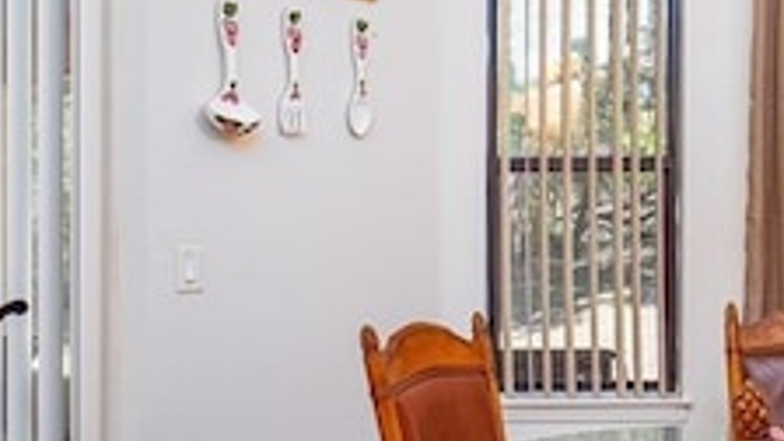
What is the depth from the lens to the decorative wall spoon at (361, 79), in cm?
291.4
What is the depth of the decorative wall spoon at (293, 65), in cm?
273.8
